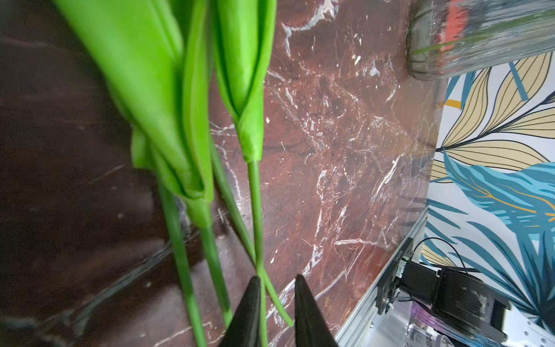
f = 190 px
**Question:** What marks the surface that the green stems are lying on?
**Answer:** It has irregular pale veins running through it, like marble.

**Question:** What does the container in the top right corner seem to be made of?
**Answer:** Clear glass or plastic

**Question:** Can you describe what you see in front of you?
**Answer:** Several green stems with broad leaves lie on a dark reddish-brown surface with pale veins, just beyond the dark gripper tips. A clear container stands at the upper right. Beyond the edge of the surface there is a colourful leaf pattern and some black equipment with a cable.

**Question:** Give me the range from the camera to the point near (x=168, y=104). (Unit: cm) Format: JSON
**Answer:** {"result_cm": 5.4}

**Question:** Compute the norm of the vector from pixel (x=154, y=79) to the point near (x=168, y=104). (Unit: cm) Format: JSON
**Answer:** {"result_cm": 0.6}

